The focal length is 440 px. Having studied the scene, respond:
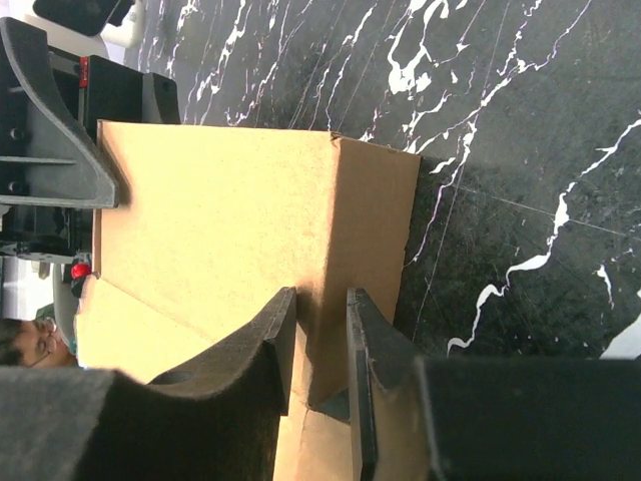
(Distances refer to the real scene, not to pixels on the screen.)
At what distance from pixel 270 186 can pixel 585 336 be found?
10.9 cm

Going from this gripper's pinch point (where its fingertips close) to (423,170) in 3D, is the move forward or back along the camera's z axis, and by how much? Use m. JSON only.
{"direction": "forward", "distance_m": 0.019}

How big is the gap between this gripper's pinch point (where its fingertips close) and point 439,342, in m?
0.049

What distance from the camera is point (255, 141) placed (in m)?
0.161

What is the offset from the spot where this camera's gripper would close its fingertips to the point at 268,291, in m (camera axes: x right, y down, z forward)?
(-0.019, -0.001, 0.010)

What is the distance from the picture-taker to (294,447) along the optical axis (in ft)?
0.488

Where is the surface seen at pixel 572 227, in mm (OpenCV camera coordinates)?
(73, -4, 121)

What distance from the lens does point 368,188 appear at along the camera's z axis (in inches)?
5.81

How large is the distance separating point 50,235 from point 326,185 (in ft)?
1.604

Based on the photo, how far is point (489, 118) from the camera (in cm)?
14.5

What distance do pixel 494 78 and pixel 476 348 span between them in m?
0.092

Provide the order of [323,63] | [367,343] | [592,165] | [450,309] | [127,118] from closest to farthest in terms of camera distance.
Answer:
[367,343] < [592,165] < [450,309] < [323,63] < [127,118]

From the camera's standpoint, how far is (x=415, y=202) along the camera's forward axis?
0.563ft

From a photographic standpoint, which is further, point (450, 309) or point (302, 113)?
point (302, 113)

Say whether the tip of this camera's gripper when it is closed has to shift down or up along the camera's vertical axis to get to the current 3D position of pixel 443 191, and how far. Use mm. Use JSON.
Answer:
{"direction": "up", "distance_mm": 37}

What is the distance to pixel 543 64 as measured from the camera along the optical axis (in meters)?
0.129

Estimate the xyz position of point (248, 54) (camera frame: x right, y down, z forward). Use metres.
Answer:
(-0.049, -0.128, 0.304)

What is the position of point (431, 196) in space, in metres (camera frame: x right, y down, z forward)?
(0.043, -0.017, 0.165)

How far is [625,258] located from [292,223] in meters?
0.098

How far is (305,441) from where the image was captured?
147 mm

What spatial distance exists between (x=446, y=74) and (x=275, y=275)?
0.097 meters

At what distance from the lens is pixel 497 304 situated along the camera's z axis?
0.141 metres

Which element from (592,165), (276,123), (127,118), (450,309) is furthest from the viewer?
(127,118)

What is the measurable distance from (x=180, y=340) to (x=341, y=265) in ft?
0.333

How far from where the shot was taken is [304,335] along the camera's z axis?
14.7 cm

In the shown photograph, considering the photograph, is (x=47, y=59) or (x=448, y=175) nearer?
(x=448, y=175)
